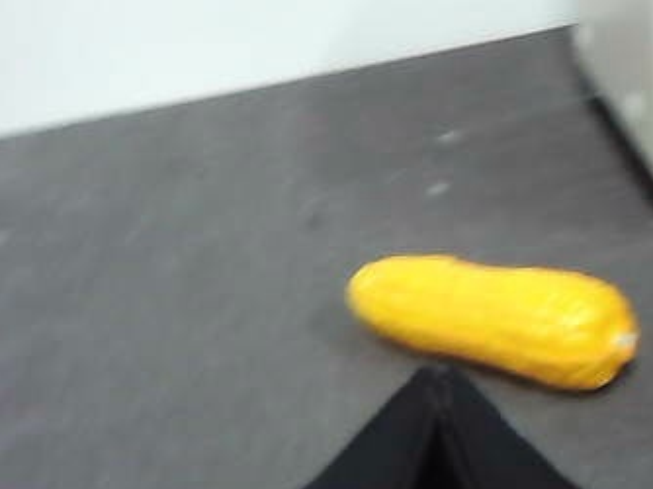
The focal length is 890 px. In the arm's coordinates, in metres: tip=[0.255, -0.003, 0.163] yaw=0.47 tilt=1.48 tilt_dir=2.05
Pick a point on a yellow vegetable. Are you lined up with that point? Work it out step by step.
Yellow vegetable: pixel (493, 321)
Going straight down, the gripper lands: below the image
Error right in the image ≈ 0.005 m
Error up in the image ≈ 0.202 m
Image right, in the arm's axes = (cos(yaw), sin(yaw)) = (cos(0.47), sin(0.47)) = (0.892, 0.453)
Image up, in the arm's axes = (-sin(yaw), cos(yaw)) = (-0.453, 0.892)
Move = error right * image right + error up * image up = 0.005 * (0.892, 0.453) + 0.202 * (-0.453, 0.892) = (-0.087, 0.182) m
Target = tip + move = (0.255, -0.003) + (-0.087, 0.182) = (0.168, 0.179) m
Distance to move = sqrt((-0.087)^2 + 0.182^2) = 0.202 m
Lined up (within 0.02 m)? 0.202 >= 0.02, so no
